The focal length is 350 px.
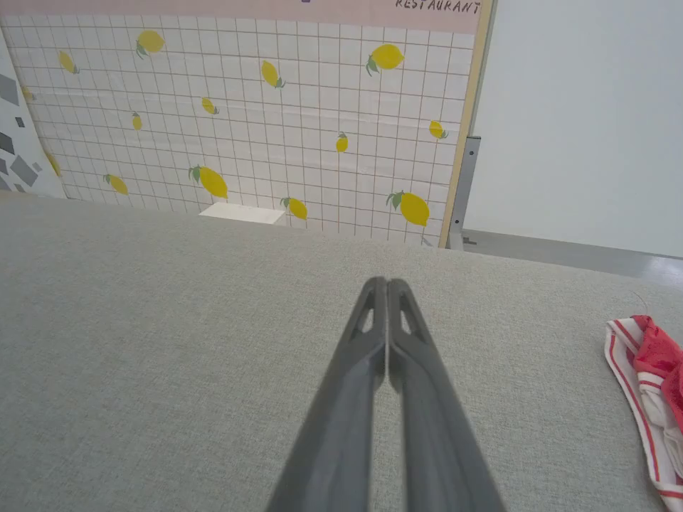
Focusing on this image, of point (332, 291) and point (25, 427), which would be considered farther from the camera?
point (332, 291)

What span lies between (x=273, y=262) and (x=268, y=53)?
670 millimetres

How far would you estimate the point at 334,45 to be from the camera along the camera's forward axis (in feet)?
2.642

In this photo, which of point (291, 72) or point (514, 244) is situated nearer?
point (291, 72)

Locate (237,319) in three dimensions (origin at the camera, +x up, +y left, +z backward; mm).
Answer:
(-57, 91, -322)

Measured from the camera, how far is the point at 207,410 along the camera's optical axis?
24.9 centimetres

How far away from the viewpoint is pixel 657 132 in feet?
2.793

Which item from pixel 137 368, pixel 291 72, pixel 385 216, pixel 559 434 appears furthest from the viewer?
pixel 385 216

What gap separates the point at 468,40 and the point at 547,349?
71.1cm

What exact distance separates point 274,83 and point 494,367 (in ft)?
2.790

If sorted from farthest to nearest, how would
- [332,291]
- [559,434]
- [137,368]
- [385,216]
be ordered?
1. [385,216]
2. [332,291]
3. [137,368]
4. [559,434]

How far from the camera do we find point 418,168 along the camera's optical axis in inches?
35.37

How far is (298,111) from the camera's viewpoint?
90.3 cm

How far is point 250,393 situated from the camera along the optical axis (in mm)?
259

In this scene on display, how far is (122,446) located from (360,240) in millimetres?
321

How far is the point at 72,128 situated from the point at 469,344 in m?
1.307

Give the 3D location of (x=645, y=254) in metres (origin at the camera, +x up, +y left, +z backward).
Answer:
(0.005, -0.984, -1.032)

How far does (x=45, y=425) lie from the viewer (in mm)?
240

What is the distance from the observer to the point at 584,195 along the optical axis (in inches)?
38.81

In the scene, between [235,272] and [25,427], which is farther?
[235,272]

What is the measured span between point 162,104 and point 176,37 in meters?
0.181

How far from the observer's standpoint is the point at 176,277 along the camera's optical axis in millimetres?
378

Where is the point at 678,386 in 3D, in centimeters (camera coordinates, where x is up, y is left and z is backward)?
(-9.5, -24.2, -22.4)
